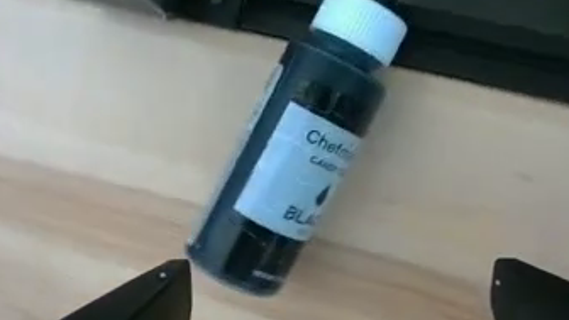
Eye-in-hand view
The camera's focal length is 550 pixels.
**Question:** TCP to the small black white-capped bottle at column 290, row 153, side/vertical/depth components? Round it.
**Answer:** left by 0.01 m, up by 0.01 m, forward by 0.05 m

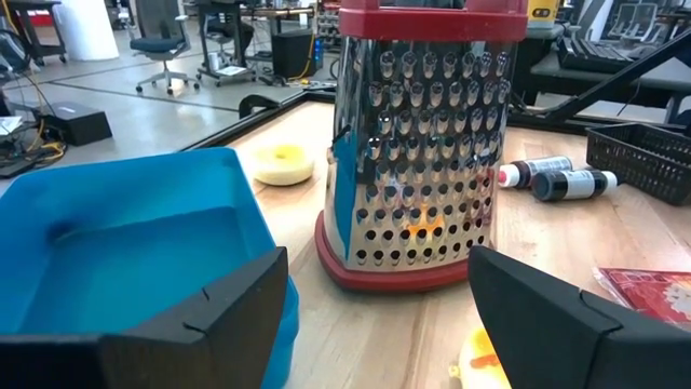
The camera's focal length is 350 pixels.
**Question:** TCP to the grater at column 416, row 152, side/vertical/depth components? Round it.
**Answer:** right by 0.03 m, up by 0.00 m, forward by 0.13 m

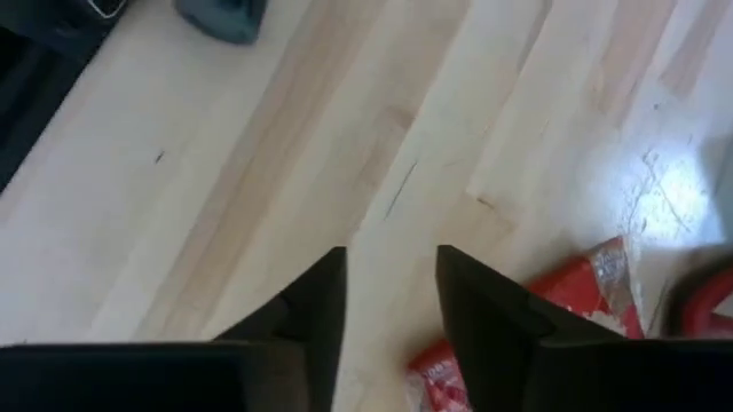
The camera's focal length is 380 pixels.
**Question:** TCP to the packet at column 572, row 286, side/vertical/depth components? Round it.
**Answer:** right by 0.11 m, down by 0.07 m, forward by 0.09 m

